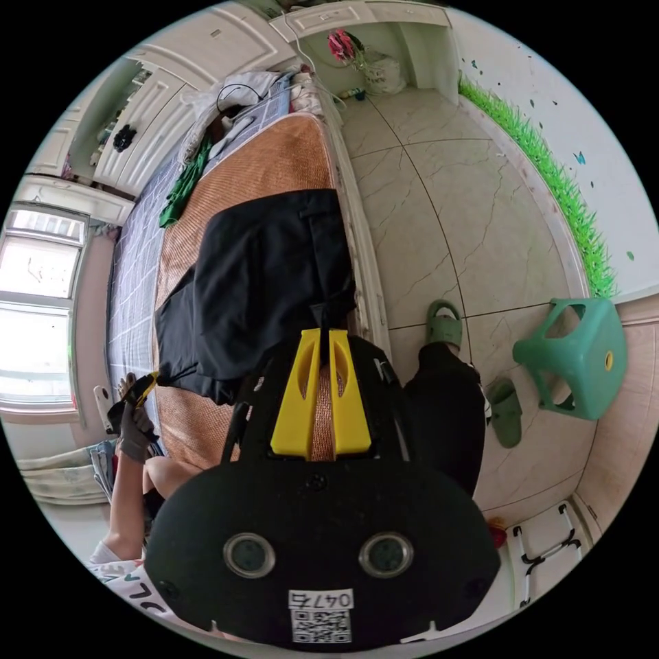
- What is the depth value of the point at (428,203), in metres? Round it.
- 0.94 metres
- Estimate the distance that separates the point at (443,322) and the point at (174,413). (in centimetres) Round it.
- 127 centimetres
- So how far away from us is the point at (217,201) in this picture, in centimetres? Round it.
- 55 centimetres
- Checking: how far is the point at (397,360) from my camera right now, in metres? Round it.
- 1.02 metres
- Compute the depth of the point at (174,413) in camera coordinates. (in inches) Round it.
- 22 inches
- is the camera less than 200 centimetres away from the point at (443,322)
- Yep
